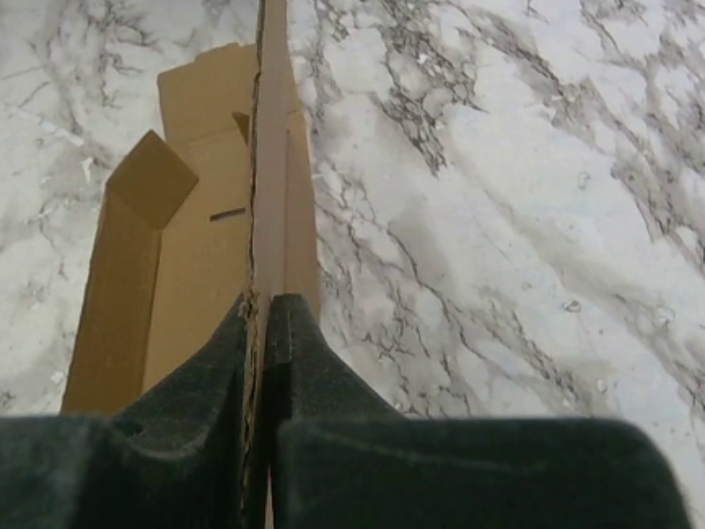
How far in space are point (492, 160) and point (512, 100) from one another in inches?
1.91

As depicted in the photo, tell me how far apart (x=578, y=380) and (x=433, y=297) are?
0.079 metres

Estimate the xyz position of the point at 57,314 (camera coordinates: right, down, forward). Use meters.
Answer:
(-0.158, 0.027, 0.332)

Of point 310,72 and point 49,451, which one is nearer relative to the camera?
point 49,451

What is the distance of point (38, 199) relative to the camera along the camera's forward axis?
36.5 centimetres

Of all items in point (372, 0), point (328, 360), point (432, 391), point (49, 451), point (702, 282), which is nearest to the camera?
point (49, 451)

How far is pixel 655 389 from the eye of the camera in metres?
0.320

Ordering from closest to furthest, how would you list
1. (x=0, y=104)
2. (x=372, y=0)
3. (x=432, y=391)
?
(x=432, y=391), (x=0, y=104), (x=372, y=0)

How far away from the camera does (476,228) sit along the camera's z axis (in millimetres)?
358

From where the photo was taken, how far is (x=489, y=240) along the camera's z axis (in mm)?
355

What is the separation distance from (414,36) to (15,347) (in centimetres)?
30.9

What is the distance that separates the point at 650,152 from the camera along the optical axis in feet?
1.253

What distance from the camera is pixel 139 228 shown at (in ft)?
1.080

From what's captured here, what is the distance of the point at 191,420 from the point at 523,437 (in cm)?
5.1

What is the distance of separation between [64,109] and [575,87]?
32.5 cm

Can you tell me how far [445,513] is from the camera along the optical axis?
0.033 meters

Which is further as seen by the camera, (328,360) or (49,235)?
(49,235)

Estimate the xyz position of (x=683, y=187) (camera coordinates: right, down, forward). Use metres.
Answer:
(0.185, -0.043, 0.371)

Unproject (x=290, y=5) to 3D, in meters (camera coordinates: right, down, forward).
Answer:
(-0.043, -0.181, 0.437)

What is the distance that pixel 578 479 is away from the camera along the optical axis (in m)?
0.034

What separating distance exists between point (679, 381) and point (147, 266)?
0.268 meters

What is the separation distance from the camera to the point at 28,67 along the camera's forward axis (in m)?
0.411

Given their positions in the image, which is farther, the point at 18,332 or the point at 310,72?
the point at 310,72
